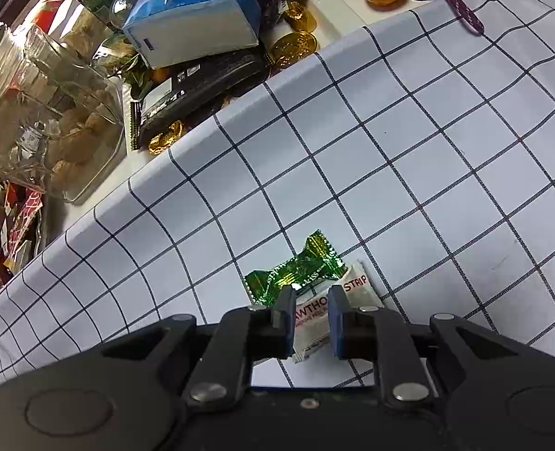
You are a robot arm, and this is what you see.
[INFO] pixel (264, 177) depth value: 9 inches
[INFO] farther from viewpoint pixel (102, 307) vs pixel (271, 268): pixel (102, 307)
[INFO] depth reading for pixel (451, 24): 8 inches
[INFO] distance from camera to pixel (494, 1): 7 inches
